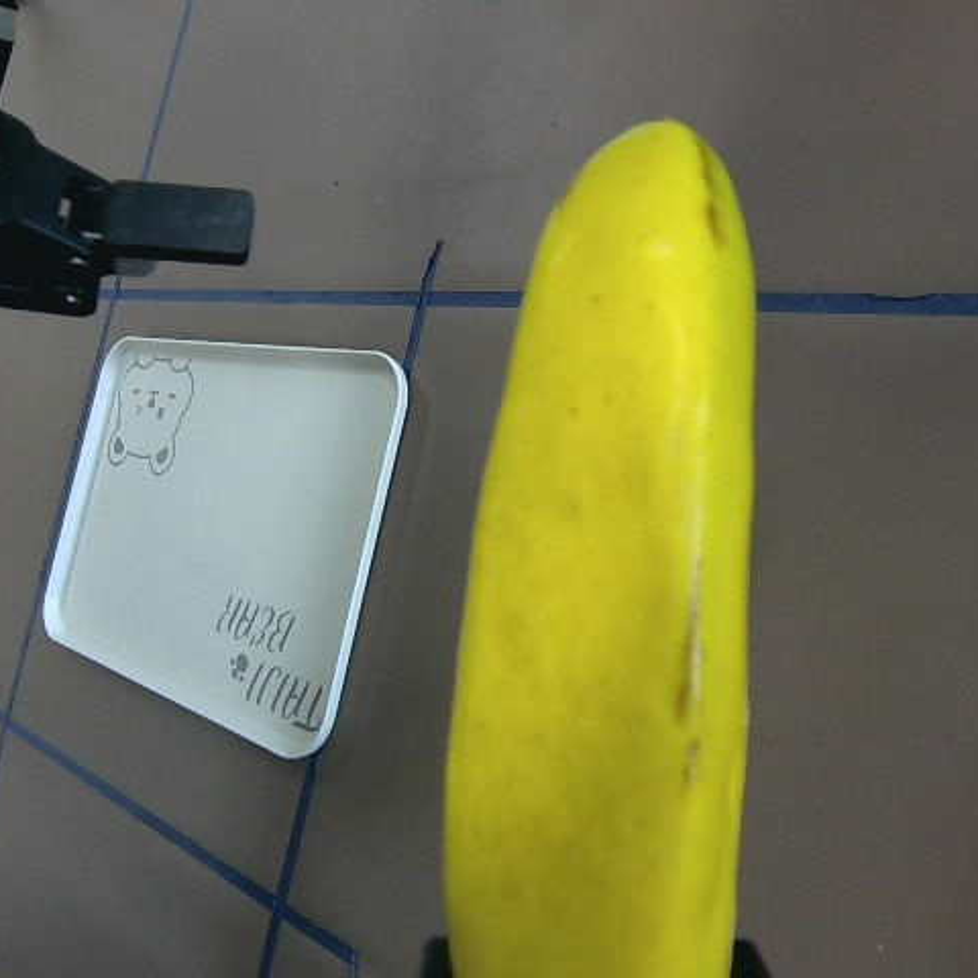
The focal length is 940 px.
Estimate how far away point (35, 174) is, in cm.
30.4
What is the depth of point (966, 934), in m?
0.363
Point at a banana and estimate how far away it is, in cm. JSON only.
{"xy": [598, 708], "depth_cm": 11.7}
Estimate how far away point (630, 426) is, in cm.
12.3
